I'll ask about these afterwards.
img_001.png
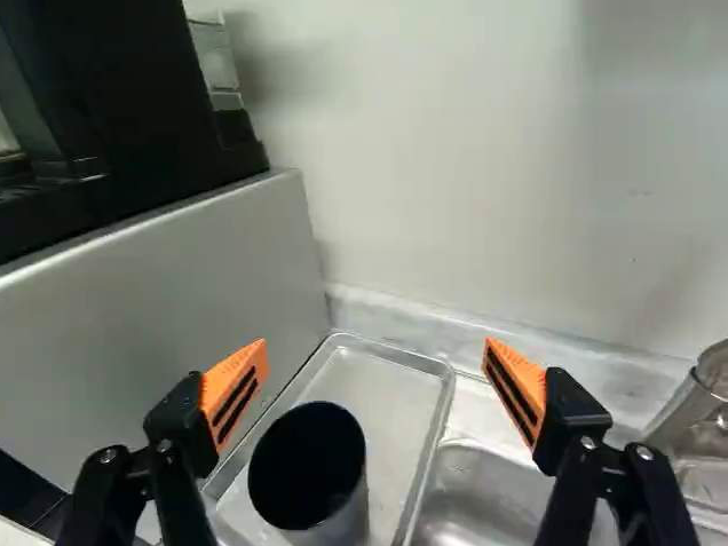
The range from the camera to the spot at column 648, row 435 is 287 mm.
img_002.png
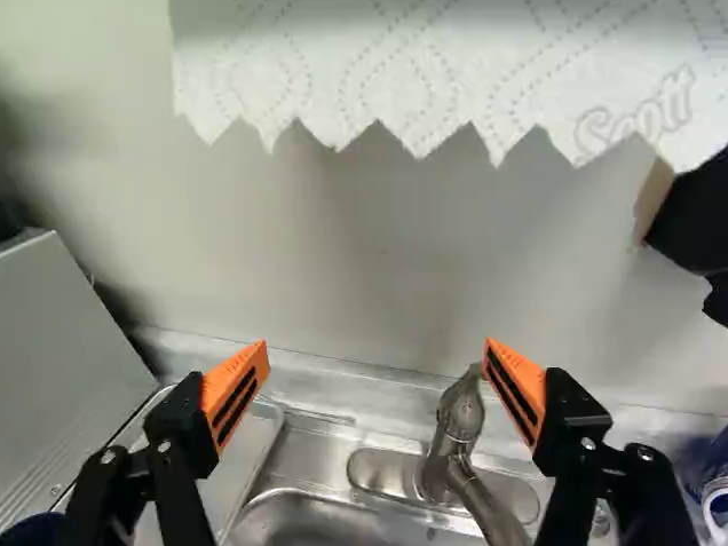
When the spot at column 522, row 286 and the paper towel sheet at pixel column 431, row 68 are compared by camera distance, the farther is the spot at column 522, row 286.
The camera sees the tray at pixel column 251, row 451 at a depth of 411 mm.
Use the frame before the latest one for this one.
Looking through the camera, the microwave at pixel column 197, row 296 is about 270 mm away.
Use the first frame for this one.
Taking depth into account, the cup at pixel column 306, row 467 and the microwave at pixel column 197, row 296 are 199 mm apart.
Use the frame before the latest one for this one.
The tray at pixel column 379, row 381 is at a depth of 458 mm.
